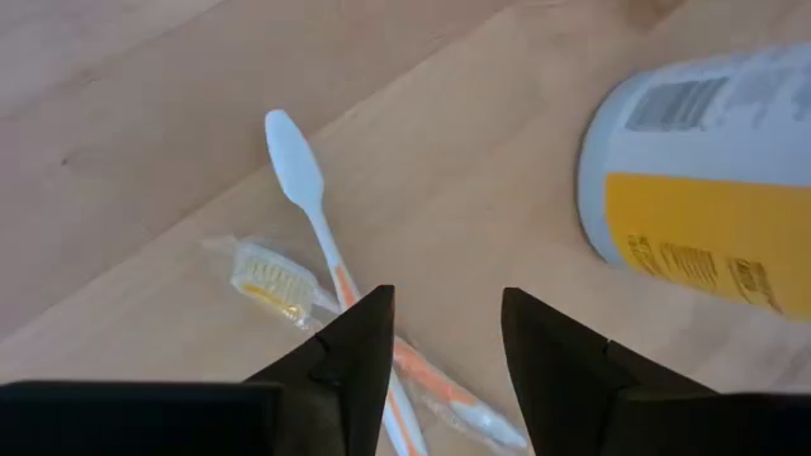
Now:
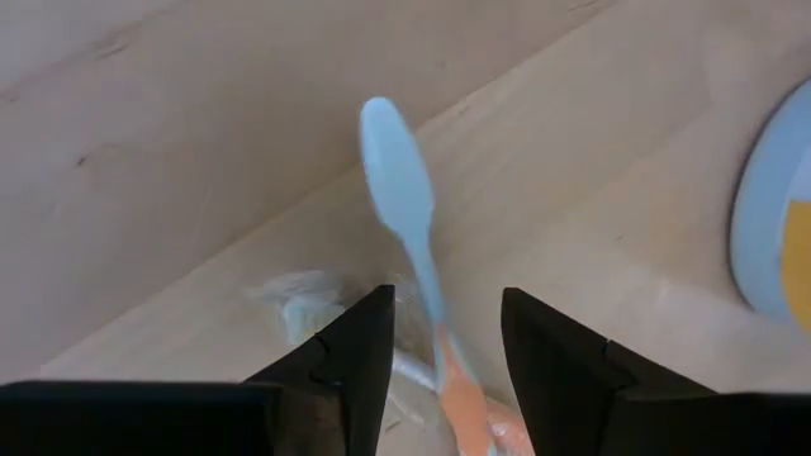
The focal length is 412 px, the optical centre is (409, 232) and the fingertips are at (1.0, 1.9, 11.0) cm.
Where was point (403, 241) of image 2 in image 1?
[304, 211]
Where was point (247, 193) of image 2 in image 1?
[190, 180]
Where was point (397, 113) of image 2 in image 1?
[291, 120]
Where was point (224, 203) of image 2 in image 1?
[173, 188]
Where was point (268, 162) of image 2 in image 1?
[203, 158]
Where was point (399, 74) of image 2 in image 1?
[298, 91]
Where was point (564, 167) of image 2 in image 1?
[435, 156]
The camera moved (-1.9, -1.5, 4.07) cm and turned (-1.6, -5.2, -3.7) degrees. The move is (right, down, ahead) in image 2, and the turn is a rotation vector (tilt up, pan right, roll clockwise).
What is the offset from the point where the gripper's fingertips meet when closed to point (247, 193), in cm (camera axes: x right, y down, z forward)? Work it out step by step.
Match in image 1: (190, 180)
Lens distortion: small
Corrected for the turn = (190, 180) rotated by (1.6, 5.2, 3.7) degrees = (239, 158)
Disparity in y = 158 - 193 = -35 px
Pixels from centre = 158 - 232 = -74 px
Depth = (focal length * move down - pixels from centre * move ahead) / disparity = (412 * (-1.5) - (-74) * 4.07) / (-35) = (-618 - (-301.18)) / (-35) = -316.82 / (-35) = 9.1 cm
Right of the camera = (x - centre x) * depth / focal length = (247 - 409) * 9.1 / 412 = -3.6 cm
Down from the camera = (y - centre y) * depth / focal length = (193 - 232) * 9.1 / 412 = -0.9 cm
Offset = (right, down, depth) - fingertips = (-3.6, -0.9, 9.1) - (1.0, 1.9, 11.0) = (-4.6, -2.8, -1.9) cm
If I closed now, would that point be between the fingertips? no
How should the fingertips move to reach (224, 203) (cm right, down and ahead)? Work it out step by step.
Match in image 1: (173, 188)
Lens distortion: small
Corrected for the turn = (173, 188) rotated by (1.6, 5.2, 3.7) degrees = (223, 165)
Disparity in y = 165 - 203 = -38 px
Pixels from centre = 165 - 232 = -67 px
Depth = (focal length * move down - pixels from centre * move ahead) / disparity = (412 * (-1.5) - (-67) * 4.07) / (-38) = (-618 - (-272.69)) / (-38) = -345.31 / (-38) = 9.1 cm
Right of the camera = (x - centre x) * depth / focal length = (224 - 409) * 9.1 / 412 = -4.1 cm
Down from the camera = (y - centre y) * depth / focal length = (203 - 232) * 9.1 / 412 = -0.6 cm
Offset = (right, down, depth) - fingertips = (-4.1, -0.6, 9.1) - (1.0, 1.9, 11.0) = (-5.1, -2.5, -1.9) cm
If I closed now, would that point be between the fingertips? no
